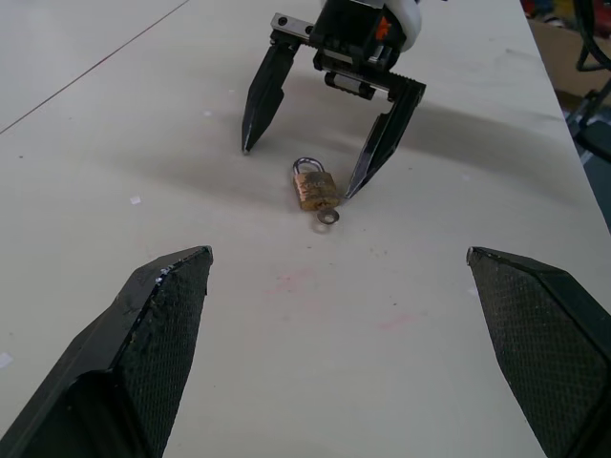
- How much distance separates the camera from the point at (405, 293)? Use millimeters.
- around 182 millimeters
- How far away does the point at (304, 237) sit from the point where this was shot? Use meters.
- around 0.200 meters
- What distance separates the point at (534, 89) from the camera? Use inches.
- around 14.4 inches
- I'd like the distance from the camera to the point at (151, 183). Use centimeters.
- around 21.5 centimeters
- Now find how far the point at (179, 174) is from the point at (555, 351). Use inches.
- around 8.0 inches
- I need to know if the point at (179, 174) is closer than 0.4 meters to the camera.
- yes
